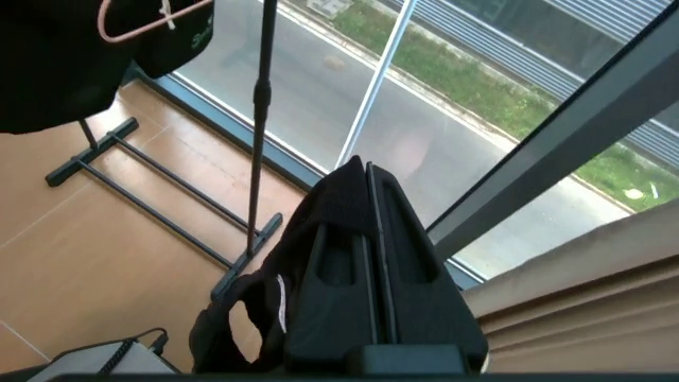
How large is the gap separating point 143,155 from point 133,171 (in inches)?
2.65

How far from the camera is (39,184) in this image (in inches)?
41.30

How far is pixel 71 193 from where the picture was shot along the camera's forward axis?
1.06m

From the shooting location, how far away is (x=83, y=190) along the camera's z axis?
1073mm

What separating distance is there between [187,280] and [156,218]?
9.16 inches

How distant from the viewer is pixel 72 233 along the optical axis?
100.6cm

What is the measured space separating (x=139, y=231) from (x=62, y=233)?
0.21 meters

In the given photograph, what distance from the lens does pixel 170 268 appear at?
102.3cm

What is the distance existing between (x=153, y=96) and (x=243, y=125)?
0.36 metres

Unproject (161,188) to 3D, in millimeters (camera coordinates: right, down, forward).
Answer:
(-594, -8, 1146)

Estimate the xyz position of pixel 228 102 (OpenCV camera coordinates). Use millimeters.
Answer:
(-470, -376, 1460)

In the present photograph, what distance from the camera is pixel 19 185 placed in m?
1.03

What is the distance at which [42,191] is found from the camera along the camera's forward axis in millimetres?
1042

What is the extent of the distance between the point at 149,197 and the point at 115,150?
0.753 feet

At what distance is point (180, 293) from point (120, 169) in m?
0.48

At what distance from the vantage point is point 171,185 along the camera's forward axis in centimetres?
116.2

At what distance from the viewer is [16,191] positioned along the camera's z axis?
1.02 meters

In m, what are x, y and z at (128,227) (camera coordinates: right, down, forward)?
(-0.644, 0.113, 1.045)
